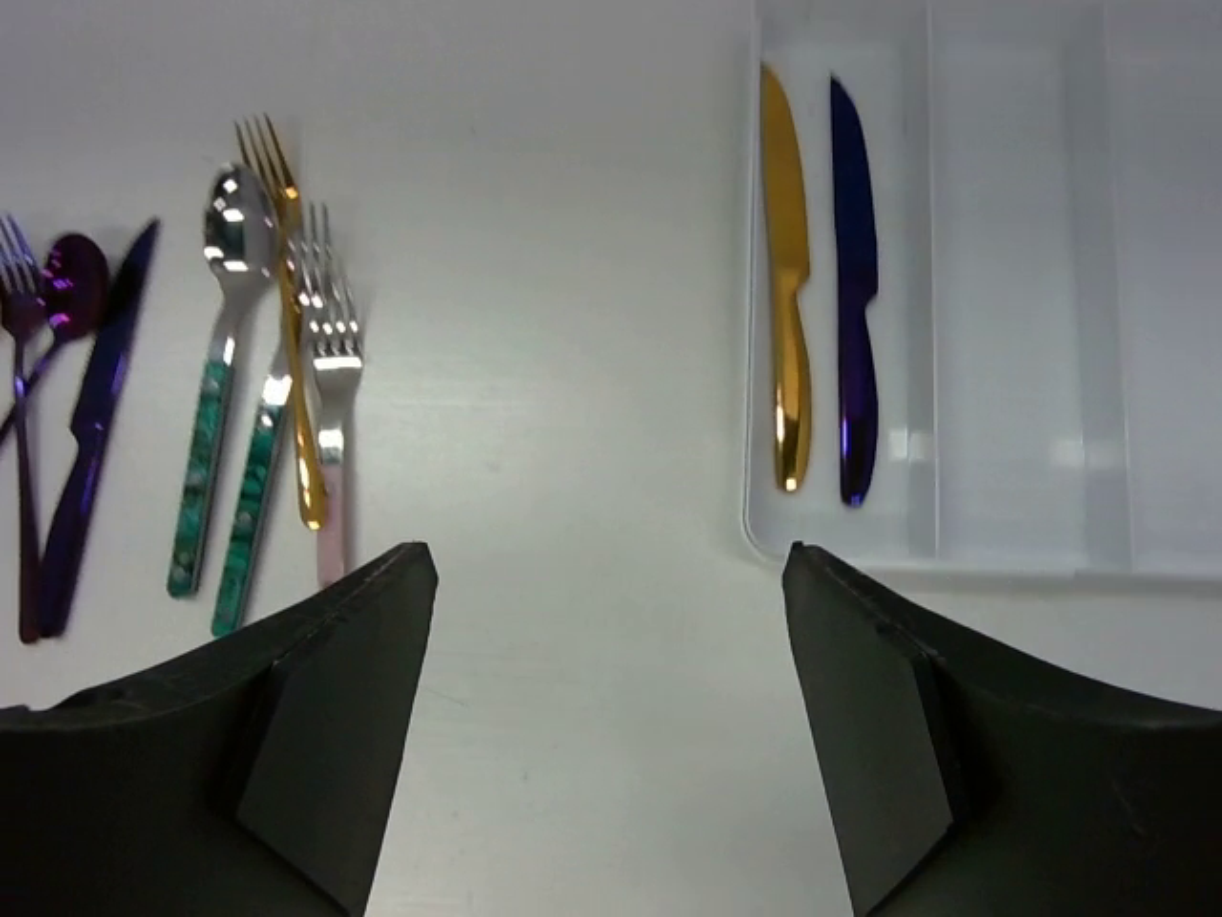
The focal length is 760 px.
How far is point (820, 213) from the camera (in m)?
0.363
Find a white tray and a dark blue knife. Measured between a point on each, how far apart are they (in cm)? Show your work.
White tray: pixel (993, 566), depth ≈ 33.4 cm
Dark blue knife: pixel (852, 287), depth ≈ 35.2 cm
Difference in the image plane ≈ 14.1 cm
Depth difference = 35.2 - 33.4 = 1.8 cm
Straight-line distance = √(difference in the image plane² + depth difference²) = √(14.1² + 1.8²) = 14.2 cm
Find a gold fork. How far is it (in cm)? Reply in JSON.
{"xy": [291, 327], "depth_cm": 36.9}
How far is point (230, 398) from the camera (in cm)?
37.1
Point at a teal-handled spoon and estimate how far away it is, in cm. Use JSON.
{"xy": [207, 402], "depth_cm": 36.2}
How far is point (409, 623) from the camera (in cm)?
13.5
